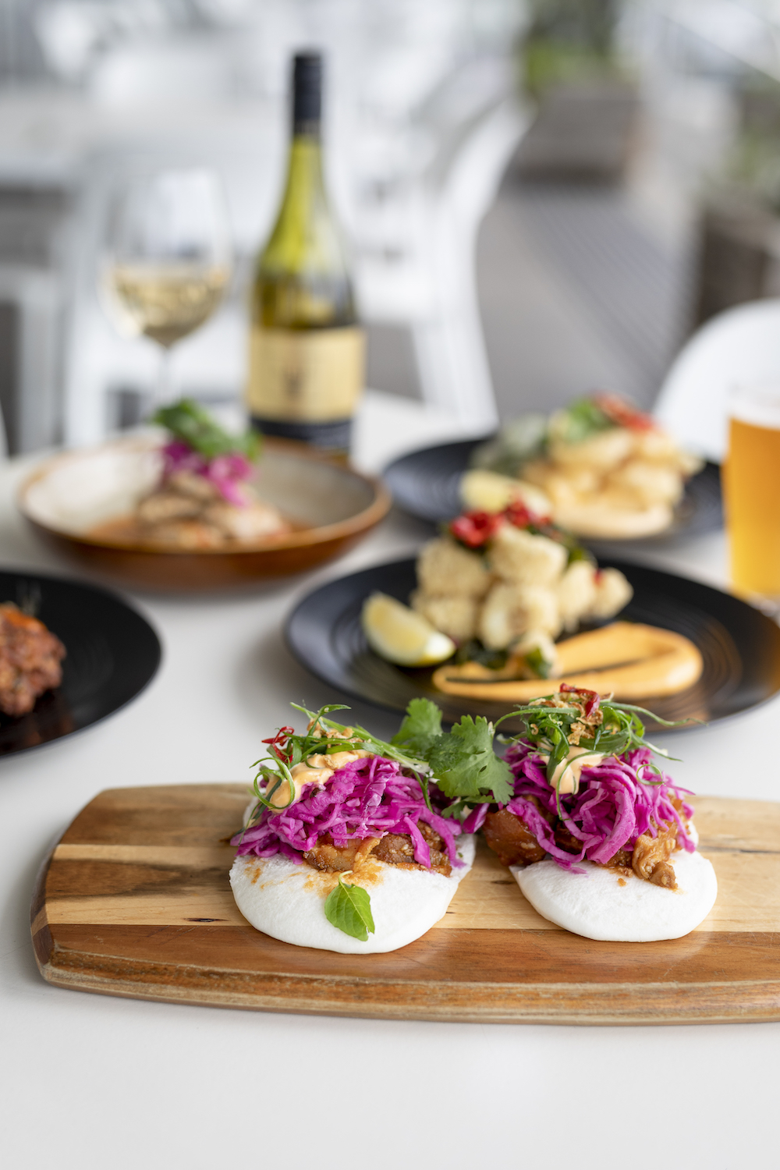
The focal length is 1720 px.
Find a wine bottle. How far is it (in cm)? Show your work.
Location: (306, 299)
Edge pixels: (303, 53), (310, 442)
Span in pixels = √((310 − 303)² + (442 − 53)²) = 389 px
Real span ≈ 27.8 cm
Depth = focal length × real span ÷ span in pixels = 1720 × 27.8 ÷ 389 = 122.9 cm
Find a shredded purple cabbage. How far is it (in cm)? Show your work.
Location: (350, 814)
Edge pixels: (233, 838), (438, 803)
Span in pixels = √((438 − 233)² + (838 − 803)²) = 208 px
Real span ≈ 9.3 cm
Depth = focal length × real span ÷ span in pixels = 1720 × 9.3 ÷ 208 = 76.9 cm
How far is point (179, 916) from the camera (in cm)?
76.0
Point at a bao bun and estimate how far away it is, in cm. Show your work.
Location: (308, 891)
Edge pixels: (235, 900), (450, 900)
Span in pixels = 450 − 235 = 215 px
Real span ≈ 9.4 cm
Depth = focal length × real span ÷ span in pixels = 1720 × 9.4 ÷ 215 = 75.2 cm
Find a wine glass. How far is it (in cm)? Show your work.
Location: (165, 259)
Edge pixels: (154, 406), (177, 170)
Span in pixels = √((177 − 154)² + (406 − 170)²) = 237 px
Real span ≈ 16.2 cm
Depth = focal length × real span ÷ span in pixels = 1720 × 16.2 ÷ 237 = 117.6 cm
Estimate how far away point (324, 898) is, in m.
0.750
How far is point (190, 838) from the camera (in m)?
0.804
